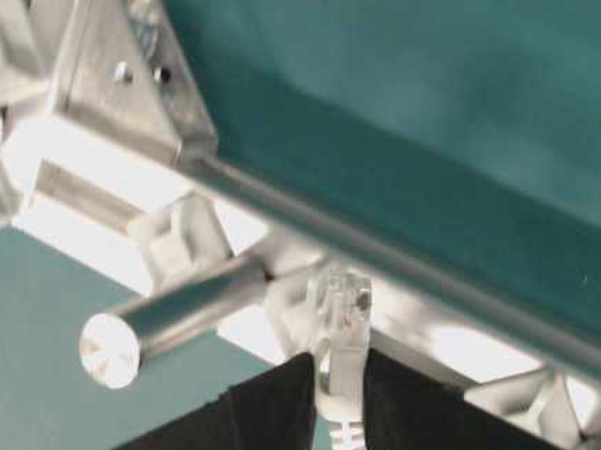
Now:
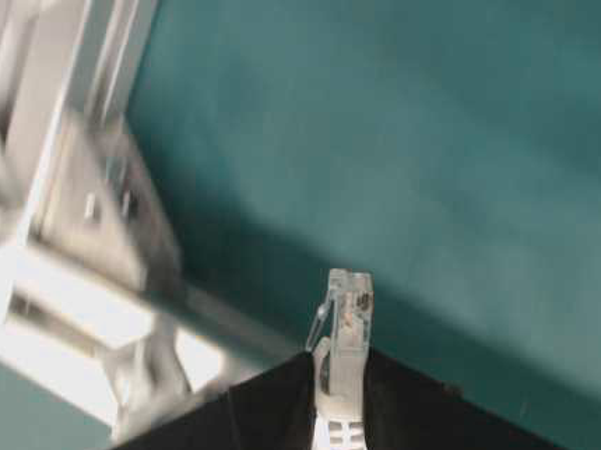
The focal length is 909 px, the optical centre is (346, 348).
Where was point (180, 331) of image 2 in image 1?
[219, 202]
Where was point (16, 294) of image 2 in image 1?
[44, 167]
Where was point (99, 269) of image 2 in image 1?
[132, 139]
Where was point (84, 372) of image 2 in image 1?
[117, 248]
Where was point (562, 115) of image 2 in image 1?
out of view
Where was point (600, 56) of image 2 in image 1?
out of view
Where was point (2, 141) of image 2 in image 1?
[26, 5]
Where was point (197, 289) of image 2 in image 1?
[237, 161]
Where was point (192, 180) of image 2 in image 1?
[227, 49]
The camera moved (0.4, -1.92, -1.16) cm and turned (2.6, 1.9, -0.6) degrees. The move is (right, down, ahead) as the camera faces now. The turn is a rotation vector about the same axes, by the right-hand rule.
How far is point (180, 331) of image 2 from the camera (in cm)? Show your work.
In image 1: (219, 202)
Lens distortion: small
Without the rotation = (219, 202) rotated by (-2.6, -1.9, 0.6) degrees = (190, 242)
Parallax in y = 242 - 331 = -89 px
Pixels from centre = 242 - 348 = -106 px
Depth = (focal length * move down - pixels from centre * move ahead) / parallax = (909 * (-1.92) - (-106) * (-1.16)) / (-89) = (-1745.28 - 122.96) / (-89) = -1868.24 / (-89) = 21.0 cm
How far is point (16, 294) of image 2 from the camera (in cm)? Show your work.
In image 1: (44, 167)
Lens distortion: small
Without the rotation = (44, 167) rotated by (-2.6, -1.9, 0.6) degrees = (14, 204)
Parallax in y = 204 - 294 = -90 px
Pixels from centre = 204 - 348 = -144 px
Depth = (focal length * move down - pixels from centre * move ahead) / parallax = (909 * (-1.92) - (-144) * (-1.16)) / (-90) = (-1745.28 - 167.04) / (-90) = -1912.32 / (-90) = 21.2 cm
